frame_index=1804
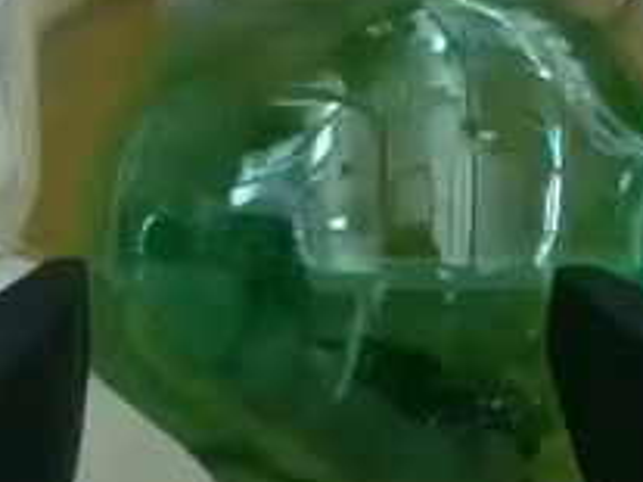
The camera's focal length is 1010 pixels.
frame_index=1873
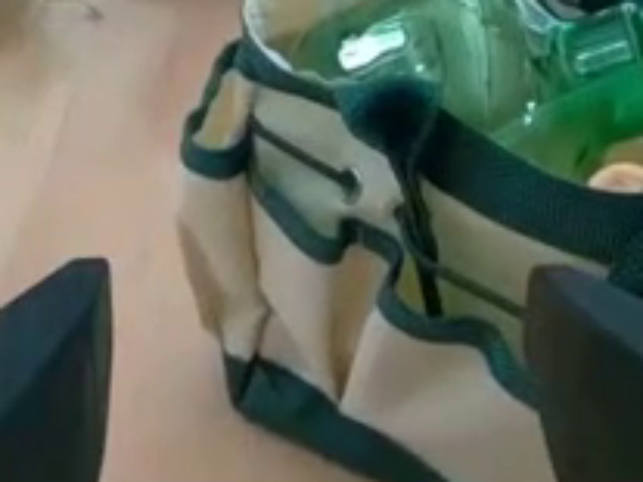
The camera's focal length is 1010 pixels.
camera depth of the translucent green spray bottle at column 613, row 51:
25.7 cm.
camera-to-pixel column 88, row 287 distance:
9.7 cm.
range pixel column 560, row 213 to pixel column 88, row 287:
15.5 cm.
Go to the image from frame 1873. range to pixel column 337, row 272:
28.8 cm.
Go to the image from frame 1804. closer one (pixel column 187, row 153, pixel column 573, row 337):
Pixel column 573, row 337.
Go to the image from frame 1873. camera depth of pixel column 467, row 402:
27.7 cm.
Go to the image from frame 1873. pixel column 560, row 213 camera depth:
23.2 cm.
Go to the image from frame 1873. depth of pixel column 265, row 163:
28.8 cm.
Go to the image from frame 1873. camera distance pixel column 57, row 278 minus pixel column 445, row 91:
-16.1 cm.
